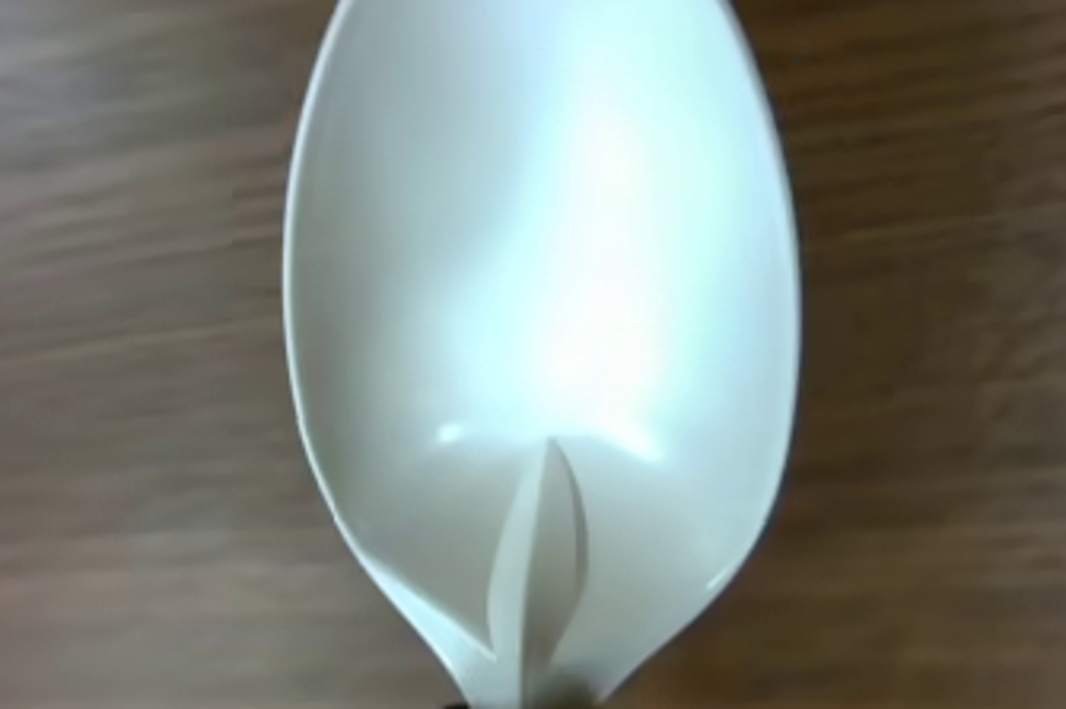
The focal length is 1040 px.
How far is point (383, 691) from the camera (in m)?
0.125
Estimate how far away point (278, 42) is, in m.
0.095
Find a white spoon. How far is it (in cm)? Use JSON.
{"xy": [542, 249], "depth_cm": 8.8}
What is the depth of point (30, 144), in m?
0.104
